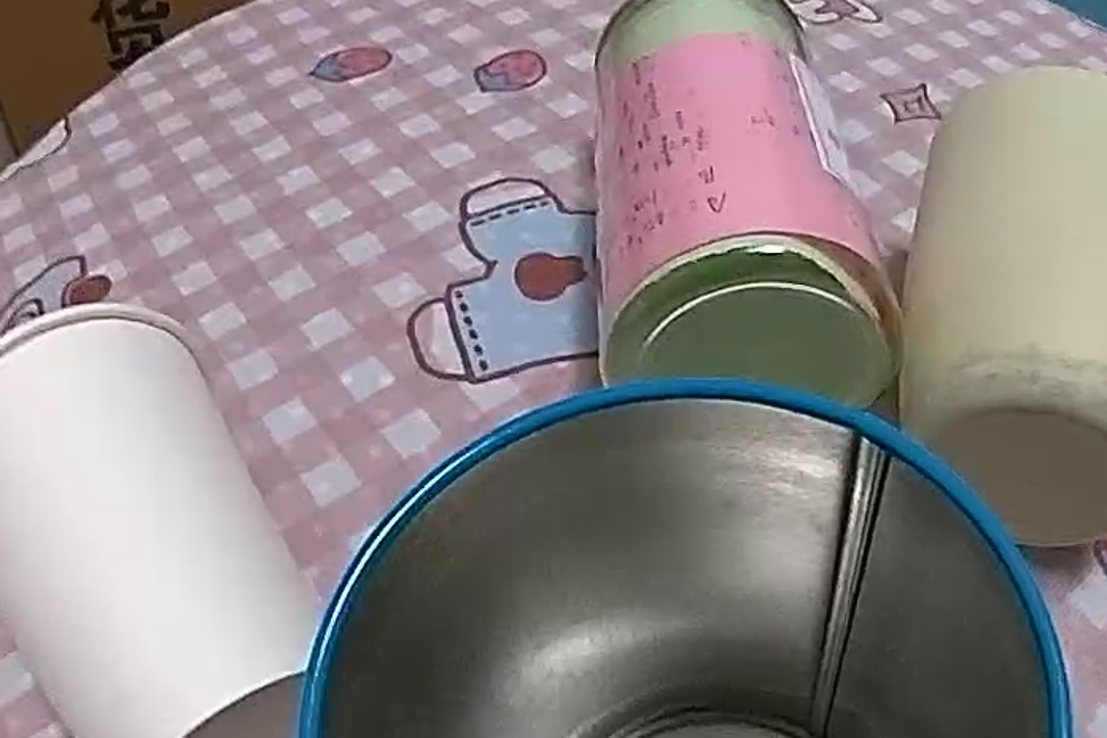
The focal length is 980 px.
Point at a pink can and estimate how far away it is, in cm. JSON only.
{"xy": [735, 234], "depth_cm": 19.6}
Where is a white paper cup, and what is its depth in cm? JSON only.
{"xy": [89, 477], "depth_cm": 15.0}
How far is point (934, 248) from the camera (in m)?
0.217
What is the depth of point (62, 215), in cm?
28.7
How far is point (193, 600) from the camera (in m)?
0.146
